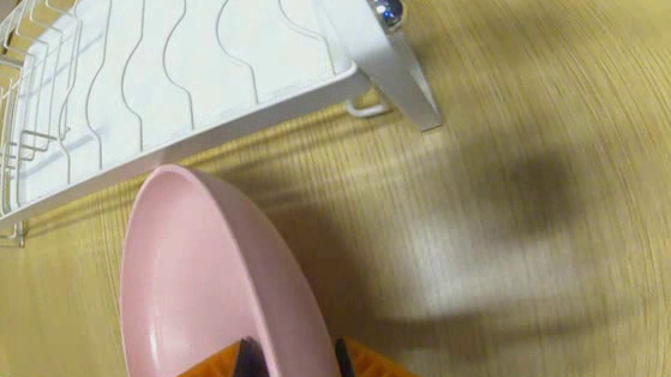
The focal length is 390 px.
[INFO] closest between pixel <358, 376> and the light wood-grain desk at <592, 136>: Pixel <358, 376>.
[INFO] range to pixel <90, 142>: 10.3 in.
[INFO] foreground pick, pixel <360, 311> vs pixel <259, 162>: Pixel <360, 311>.
